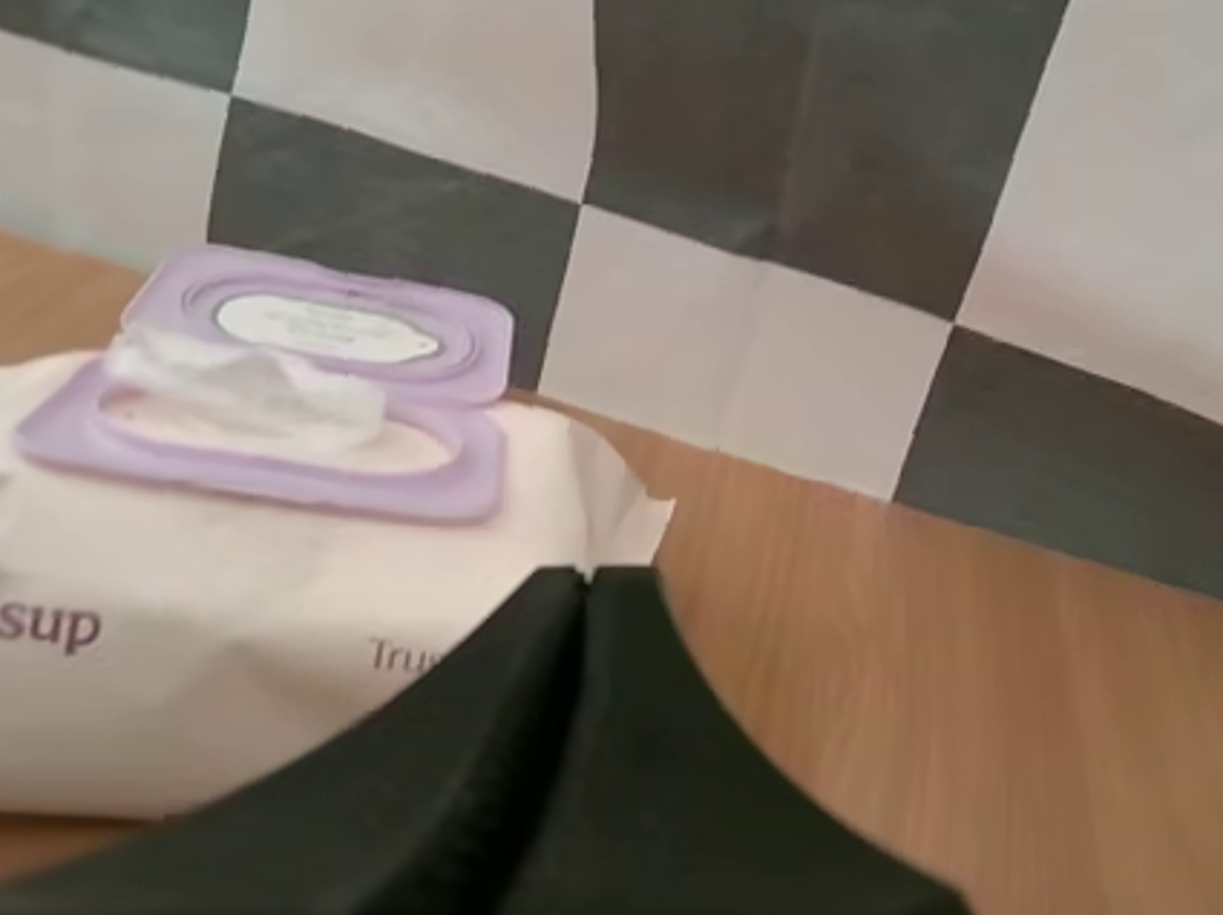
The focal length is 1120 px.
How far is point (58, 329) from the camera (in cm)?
43.2
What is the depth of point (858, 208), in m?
0.415
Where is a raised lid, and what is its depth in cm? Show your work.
Pixel: (320, 323)
Edges: (153, 275), (507, 363)
Apparent size = √((507 - 153)² + (363 - 275)²) = 365 px
Real size ≈ 11.1 cm
Depth = focal length × real size / apparent size = 1120 × 11.1 / 365 = 34.1 cm
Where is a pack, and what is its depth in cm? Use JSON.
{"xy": [199, 571], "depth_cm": 23.9}
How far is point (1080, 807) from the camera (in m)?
0.336
